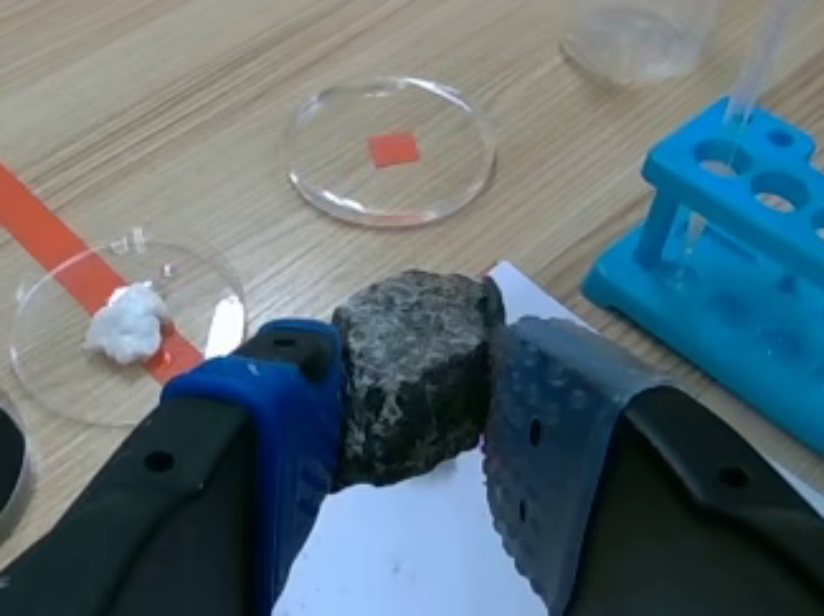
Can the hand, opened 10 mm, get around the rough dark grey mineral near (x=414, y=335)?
No

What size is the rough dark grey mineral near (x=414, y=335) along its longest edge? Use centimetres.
3.0 cm

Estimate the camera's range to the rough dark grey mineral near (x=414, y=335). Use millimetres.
145 mm

